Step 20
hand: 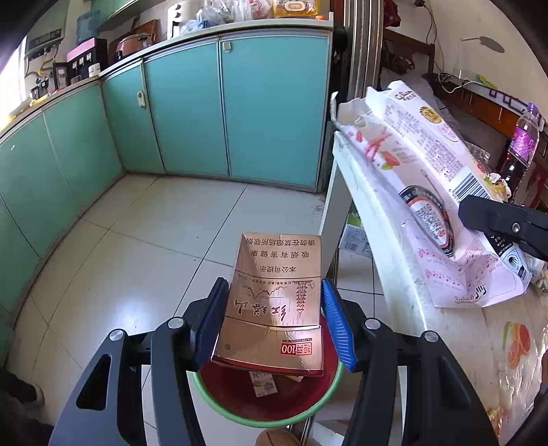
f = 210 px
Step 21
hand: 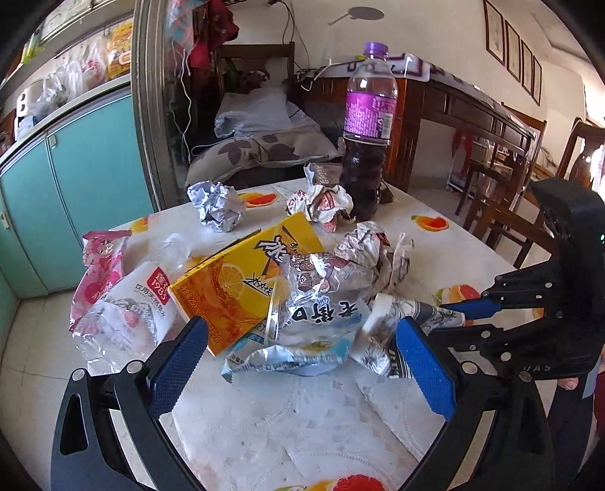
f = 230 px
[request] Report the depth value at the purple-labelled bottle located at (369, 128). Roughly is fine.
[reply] 241 mm
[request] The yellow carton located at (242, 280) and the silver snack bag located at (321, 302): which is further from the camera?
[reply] The yellow carton
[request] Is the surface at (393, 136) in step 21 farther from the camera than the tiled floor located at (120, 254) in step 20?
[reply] Nope
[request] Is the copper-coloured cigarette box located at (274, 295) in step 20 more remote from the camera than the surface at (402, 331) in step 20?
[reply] Nope
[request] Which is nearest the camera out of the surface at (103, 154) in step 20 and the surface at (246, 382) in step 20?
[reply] The surface at (246, 382) in step 20
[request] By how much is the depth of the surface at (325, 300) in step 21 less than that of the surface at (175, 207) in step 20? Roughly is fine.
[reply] 780 mm
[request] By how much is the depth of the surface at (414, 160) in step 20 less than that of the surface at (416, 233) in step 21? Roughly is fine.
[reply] 217 mm
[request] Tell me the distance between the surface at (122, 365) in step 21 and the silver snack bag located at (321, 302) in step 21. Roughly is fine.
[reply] 178 mm
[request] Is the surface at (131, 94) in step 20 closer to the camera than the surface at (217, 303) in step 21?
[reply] Nope
